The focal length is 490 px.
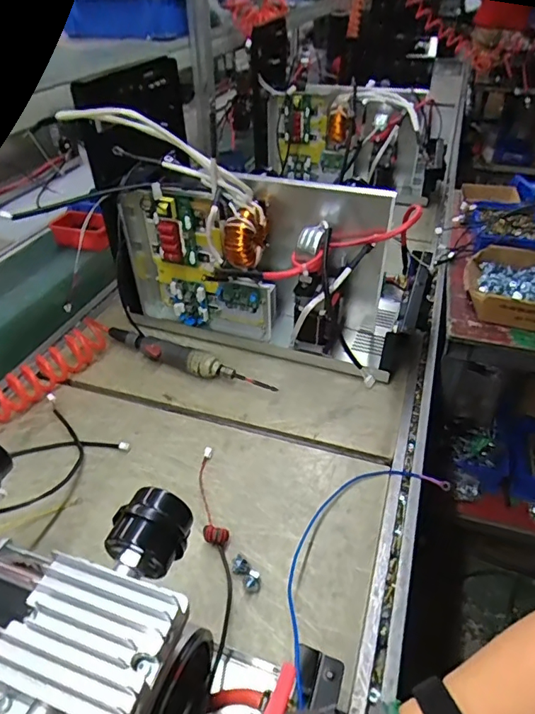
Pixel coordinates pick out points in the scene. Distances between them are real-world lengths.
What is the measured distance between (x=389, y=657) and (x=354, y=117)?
112.7cm

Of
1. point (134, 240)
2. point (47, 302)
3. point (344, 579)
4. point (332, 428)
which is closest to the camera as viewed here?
point (344, 579)

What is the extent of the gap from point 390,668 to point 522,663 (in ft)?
0.732

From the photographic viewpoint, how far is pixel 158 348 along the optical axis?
31.57 inches

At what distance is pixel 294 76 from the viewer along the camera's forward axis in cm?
209.5

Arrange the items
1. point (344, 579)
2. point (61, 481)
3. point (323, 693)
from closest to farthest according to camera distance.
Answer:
1. point (323, 693)
2. point (344, 579)
3. point (61, 481)

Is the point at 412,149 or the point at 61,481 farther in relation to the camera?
the point at 412,149

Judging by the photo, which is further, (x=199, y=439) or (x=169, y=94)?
(x=169, y=94)

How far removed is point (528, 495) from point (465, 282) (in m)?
0.546

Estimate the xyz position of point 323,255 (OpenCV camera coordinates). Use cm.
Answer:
(8.3, -15.0, 72.2)

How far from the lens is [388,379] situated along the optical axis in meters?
0.772

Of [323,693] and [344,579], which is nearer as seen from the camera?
[323,693]

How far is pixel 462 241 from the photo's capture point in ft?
3.412

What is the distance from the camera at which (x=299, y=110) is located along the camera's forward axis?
123.1 cm

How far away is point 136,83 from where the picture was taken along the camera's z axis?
773 mm

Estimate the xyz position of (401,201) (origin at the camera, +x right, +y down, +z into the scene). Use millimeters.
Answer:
(357, -413, 1296)

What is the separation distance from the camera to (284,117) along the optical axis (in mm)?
1244

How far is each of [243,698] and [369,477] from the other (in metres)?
0.310

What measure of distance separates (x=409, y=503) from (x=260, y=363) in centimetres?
33.3

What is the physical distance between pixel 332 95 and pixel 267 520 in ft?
3.541

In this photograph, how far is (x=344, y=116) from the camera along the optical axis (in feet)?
3.999

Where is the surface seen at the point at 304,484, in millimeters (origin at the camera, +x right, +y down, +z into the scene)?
(49, 167, 639)

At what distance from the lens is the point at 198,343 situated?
872 mm
